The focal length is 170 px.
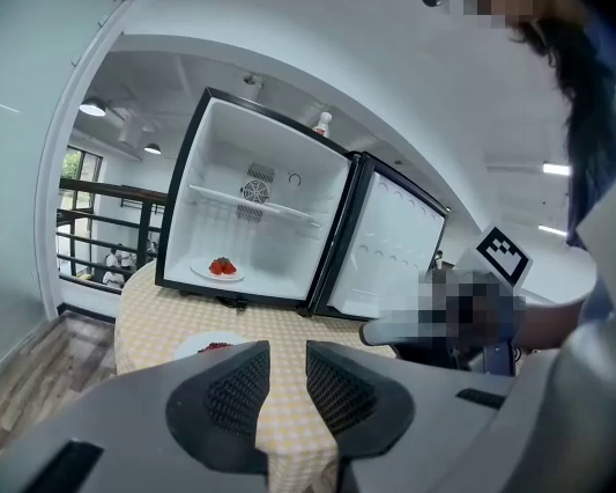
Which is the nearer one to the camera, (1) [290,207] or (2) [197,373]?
(2) [197,373]

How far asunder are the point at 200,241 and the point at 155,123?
14.151ft

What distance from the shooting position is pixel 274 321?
428 millimetres

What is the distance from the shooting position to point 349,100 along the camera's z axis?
49.71 inches

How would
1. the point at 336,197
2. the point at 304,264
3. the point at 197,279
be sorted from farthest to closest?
the point at 304,264 > the point at 336,197 > the point at 197,279

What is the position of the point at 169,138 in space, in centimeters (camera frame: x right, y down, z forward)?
(-291.9, -241.7, 276.2)

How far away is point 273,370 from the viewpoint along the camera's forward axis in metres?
0.27

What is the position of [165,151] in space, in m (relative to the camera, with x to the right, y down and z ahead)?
(-3.014, -2.144, 2.815)

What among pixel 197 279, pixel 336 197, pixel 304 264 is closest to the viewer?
pixel 197 279

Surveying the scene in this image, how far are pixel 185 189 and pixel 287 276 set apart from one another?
0.42m

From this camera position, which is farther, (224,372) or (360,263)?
(360,263)

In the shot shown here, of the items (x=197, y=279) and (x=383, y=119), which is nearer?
(x=197, y=279)

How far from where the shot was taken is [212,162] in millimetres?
477

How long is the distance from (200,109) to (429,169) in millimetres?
2514

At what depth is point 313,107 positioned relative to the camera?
262.9 cm

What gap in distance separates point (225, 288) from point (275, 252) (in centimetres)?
27.9

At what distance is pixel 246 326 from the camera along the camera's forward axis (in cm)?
36.6

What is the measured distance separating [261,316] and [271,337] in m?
0.08

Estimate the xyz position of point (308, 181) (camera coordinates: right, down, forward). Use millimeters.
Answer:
(3, -239, 620)

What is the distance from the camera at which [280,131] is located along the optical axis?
0.38 metres

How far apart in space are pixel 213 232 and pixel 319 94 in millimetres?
1531

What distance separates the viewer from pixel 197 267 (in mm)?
402

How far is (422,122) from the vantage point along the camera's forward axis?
1653 mm
